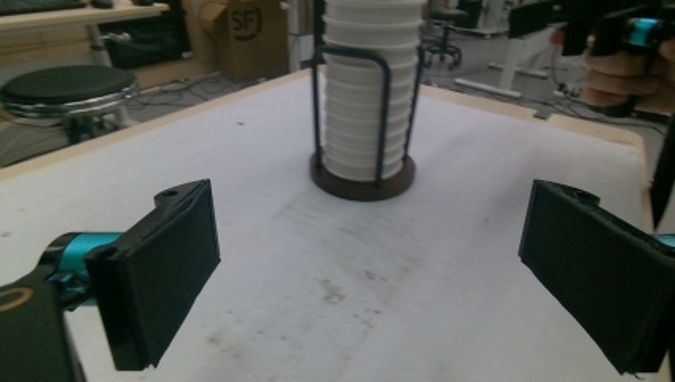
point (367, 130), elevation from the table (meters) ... 0.065
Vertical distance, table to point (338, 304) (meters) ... 0.000
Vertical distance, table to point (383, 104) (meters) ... 0.091
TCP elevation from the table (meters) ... 0.115
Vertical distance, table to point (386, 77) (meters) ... 0.111
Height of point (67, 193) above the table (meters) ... 0.000
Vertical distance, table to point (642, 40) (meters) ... 0.139
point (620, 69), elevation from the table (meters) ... 0.115
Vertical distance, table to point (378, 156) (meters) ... 0.044
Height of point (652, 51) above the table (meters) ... 0.130
